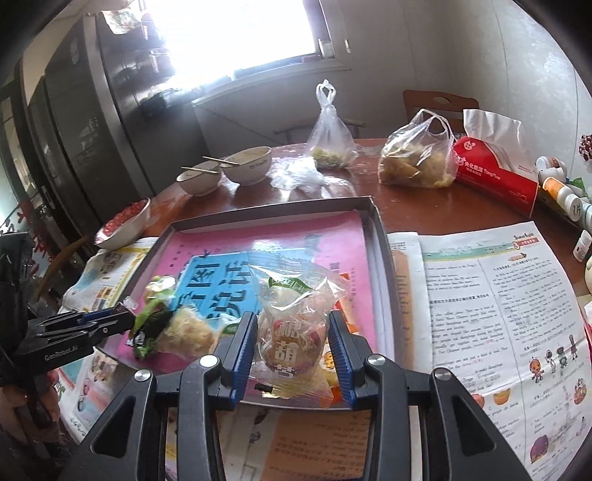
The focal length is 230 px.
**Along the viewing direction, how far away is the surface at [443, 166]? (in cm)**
28.9 cm

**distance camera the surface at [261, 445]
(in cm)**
12.7 cm

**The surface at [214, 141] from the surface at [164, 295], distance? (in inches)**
51.1 in

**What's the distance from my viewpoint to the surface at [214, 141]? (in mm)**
1208 mm

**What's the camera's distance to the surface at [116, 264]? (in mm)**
358 mm

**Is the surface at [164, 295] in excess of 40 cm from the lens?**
No

